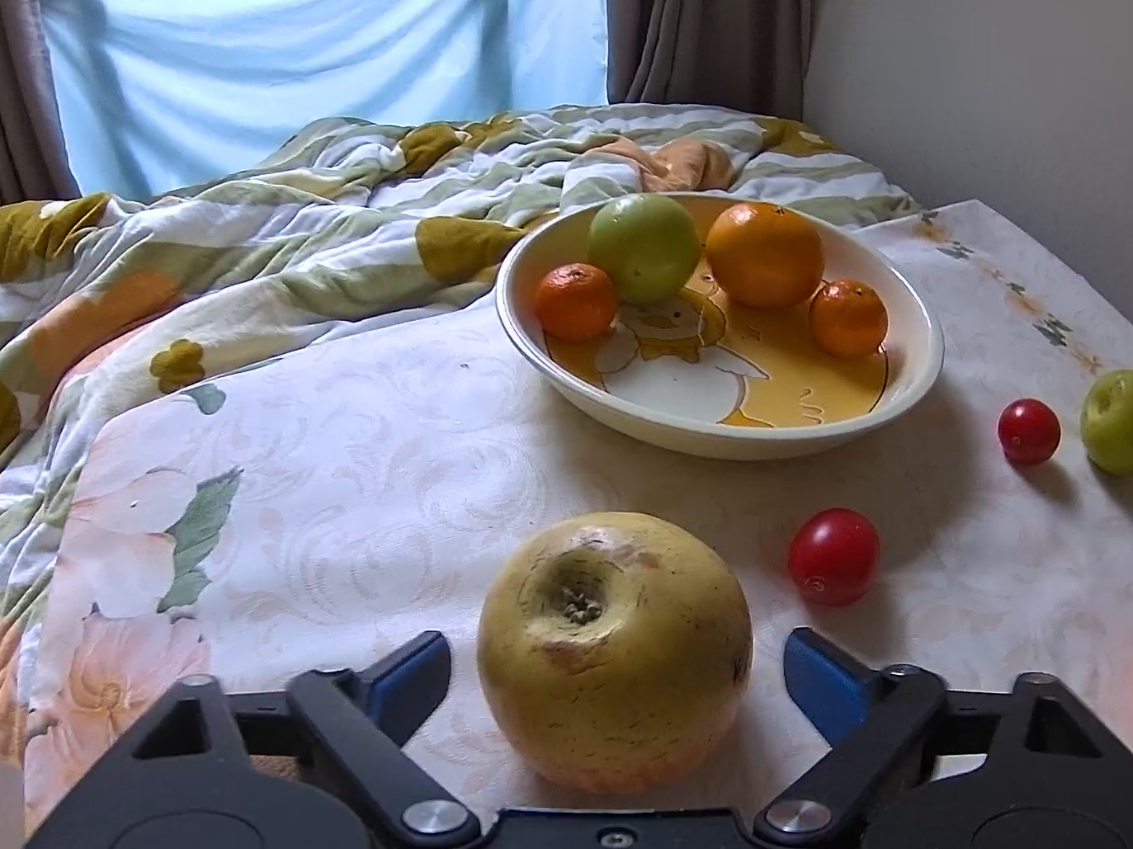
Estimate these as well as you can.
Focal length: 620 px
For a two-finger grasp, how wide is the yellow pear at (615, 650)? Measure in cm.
5.8 centimetres
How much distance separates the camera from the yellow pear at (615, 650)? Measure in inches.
4.5 inches
